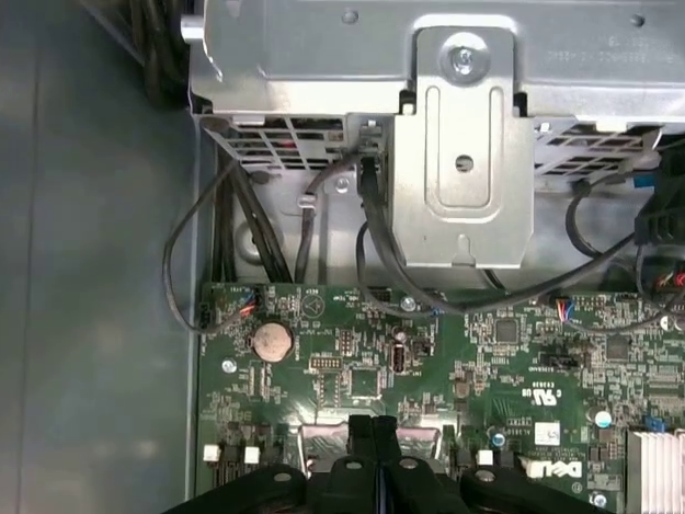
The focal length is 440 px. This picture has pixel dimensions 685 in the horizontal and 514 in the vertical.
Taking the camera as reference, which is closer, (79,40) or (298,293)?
(79,40)

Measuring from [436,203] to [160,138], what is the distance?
0.394 feet

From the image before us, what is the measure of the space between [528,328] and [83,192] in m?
0.209

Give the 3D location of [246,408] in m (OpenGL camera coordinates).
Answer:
(-0.051, -0.080, -0.229)

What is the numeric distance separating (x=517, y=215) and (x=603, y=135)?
5.8cm

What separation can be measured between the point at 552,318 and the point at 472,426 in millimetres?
71

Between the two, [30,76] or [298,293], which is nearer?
[30,76]

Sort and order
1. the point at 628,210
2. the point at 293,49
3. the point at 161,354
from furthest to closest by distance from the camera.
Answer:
the point at 628,210 > the point at 161,354 > the point at 293,49

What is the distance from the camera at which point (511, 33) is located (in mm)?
152

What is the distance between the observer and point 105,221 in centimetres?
14.2

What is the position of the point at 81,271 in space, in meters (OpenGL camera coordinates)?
(-0.078, -0.004, -0.128)

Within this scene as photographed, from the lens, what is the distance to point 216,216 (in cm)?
24.7

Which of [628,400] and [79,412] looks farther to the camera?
[628,400]

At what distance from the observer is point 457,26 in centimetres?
15.2

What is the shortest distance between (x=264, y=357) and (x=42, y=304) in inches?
4.97

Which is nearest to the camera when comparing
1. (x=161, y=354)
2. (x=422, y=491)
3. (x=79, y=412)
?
(x=422, y=491)

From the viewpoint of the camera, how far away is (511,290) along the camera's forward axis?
240 mm

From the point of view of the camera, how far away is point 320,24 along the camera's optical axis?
0.153m

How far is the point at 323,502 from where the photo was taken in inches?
3.44

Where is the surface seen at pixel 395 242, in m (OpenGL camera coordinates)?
(0.018, 0.005, -0.153)

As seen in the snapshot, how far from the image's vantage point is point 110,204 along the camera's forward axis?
0.146 meters

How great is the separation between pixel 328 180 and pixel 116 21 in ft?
0.413

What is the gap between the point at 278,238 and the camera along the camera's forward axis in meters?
0.250
